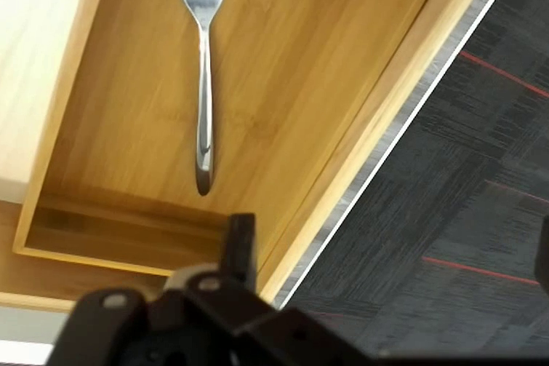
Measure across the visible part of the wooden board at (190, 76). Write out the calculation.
Real span: about 15.9 cm
Edge pixels: (70, 42), (356, 123)
Apparent span = sqrt((356 - 70)^2 + (123 - 42)^2) = 297 px
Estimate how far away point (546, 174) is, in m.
1.628
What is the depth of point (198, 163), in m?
0.373
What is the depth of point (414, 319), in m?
1.903
